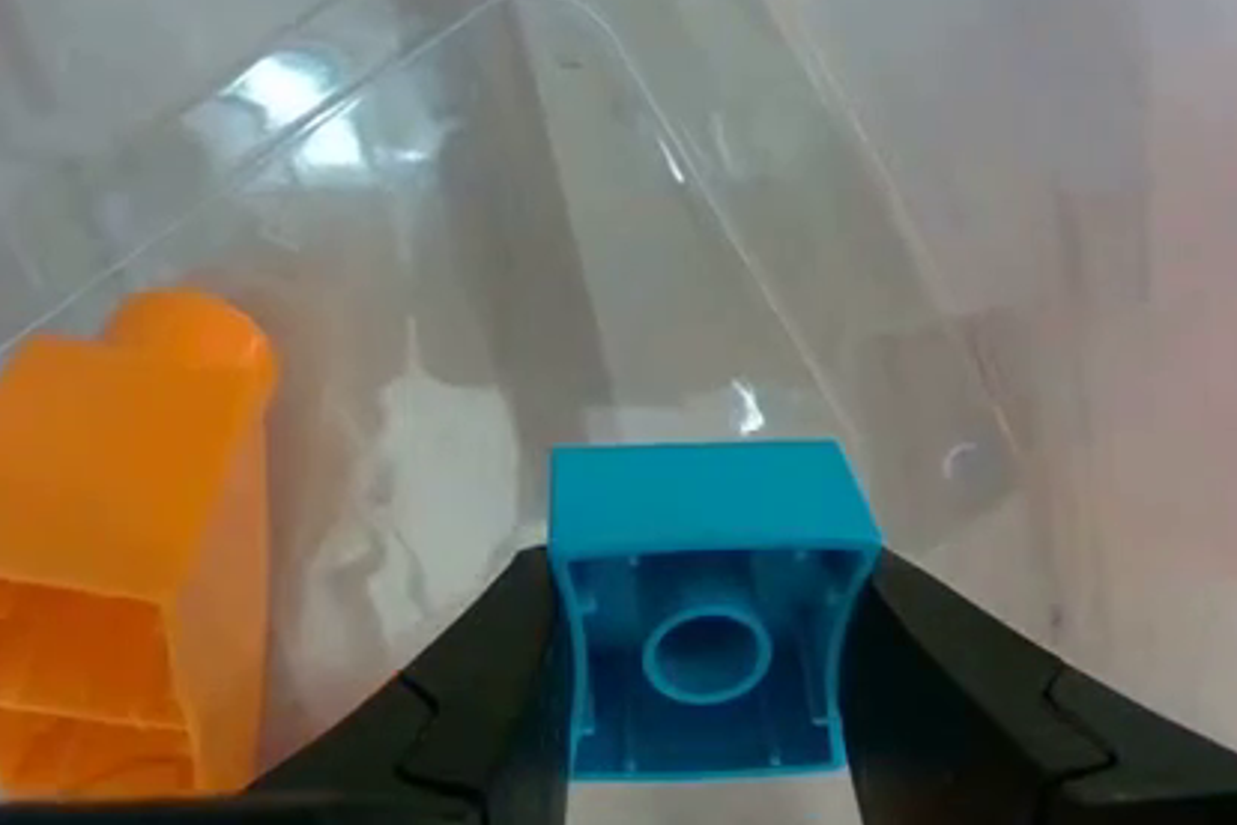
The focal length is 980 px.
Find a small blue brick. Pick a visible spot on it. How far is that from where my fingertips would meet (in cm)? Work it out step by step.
Where the fingertips would meet: at (722, 602), depth ≈ 10.9 cm
Small blue brick: at (712, 533), depth ≈ 9.1 cm
Ahead = object depth - fingertip depth = 9.1 - 10.9 = -1.8 cm
Right of the fingertips ≈ -0.3 cm
Down from the fingertips ≈ -0.9 cm
Distance = sqrt(ahead^2 + right^2 + down^2) = sqrt((-1.8)^2 + (-0.3)^2 + (-0.9)^2) = 2.0 cm
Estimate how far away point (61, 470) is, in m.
0.119
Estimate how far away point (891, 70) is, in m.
0.159
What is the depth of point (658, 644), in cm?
9.8
